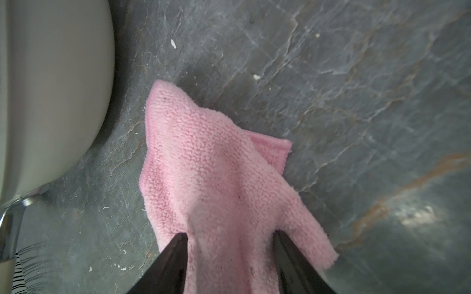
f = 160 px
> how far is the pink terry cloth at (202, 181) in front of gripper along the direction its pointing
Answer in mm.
About 14 mm.
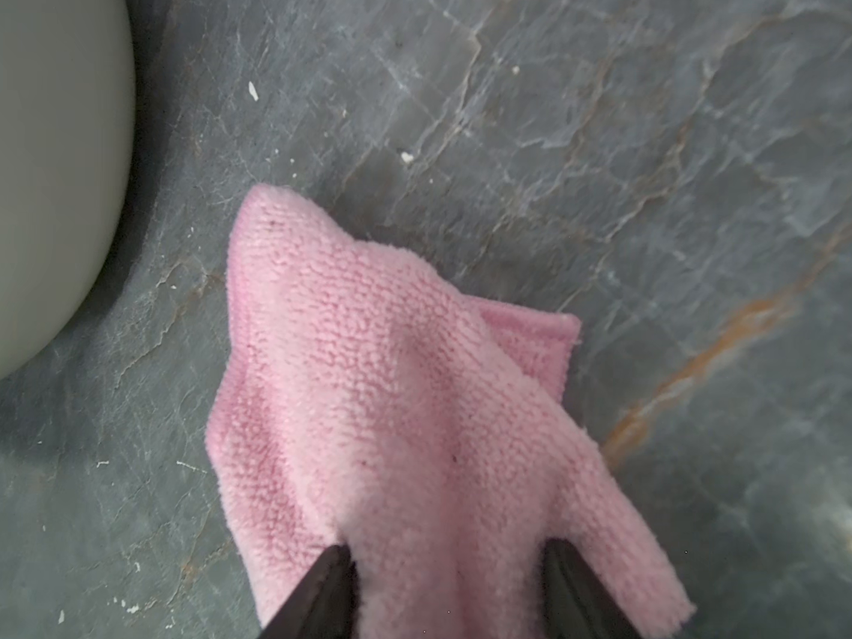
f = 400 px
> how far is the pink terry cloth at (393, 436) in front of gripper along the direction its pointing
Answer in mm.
About 6 mm.
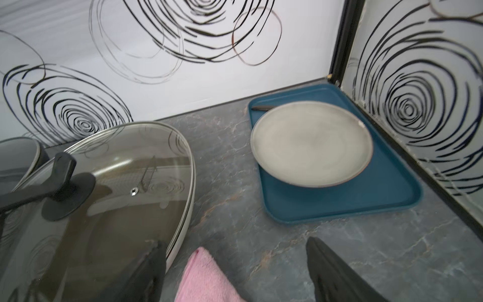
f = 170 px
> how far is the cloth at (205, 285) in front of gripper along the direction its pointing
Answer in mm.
About 45 mm.
